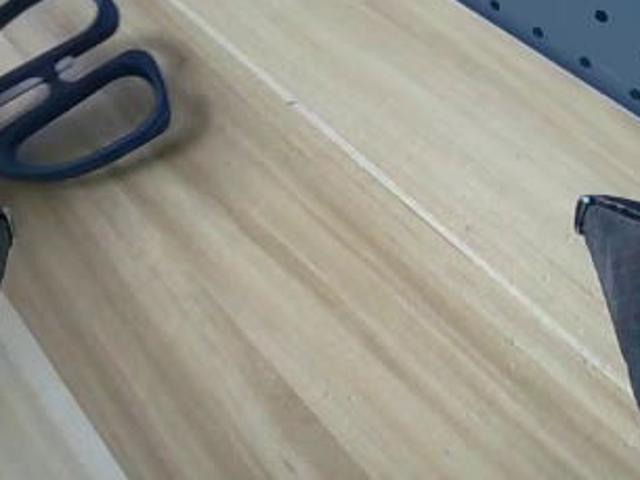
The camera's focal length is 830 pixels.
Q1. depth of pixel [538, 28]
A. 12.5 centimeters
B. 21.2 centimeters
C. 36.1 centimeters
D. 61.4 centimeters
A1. C

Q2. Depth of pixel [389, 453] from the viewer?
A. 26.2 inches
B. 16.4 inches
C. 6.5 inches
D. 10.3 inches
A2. D

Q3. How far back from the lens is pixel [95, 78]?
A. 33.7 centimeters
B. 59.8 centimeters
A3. A

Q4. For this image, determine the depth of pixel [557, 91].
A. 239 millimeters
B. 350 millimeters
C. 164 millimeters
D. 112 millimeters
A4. B

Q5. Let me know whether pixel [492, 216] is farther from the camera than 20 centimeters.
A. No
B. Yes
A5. B

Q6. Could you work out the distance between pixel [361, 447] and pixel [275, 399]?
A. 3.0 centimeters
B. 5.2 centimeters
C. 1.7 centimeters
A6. A

